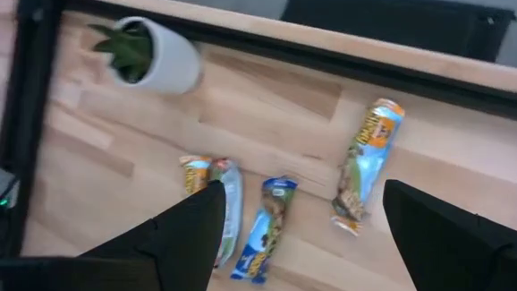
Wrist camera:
### To avoid the white pot at pixel (172, 76), does the gripper go right or left?
(1) left
(2) right
2

### How should the plant at pixel (128, 45) be displaced, using the camera's left/right, up/down and forward/back directions, so that it sits where the white pot at pixel (172, 76) is?
(1) left by 0.033 meters, down by 0.025 meters, forward by 0.032 meters
(2) right by 0.033 meters, down by 0.025 meters, forward by 0.032 meters
(3) right by 0.033 meters, up by 0.025 meters, forward by 0.032 meters
(4) left by 0.033 meters, up by 0.025 meters, forward by 0.032 meters
2

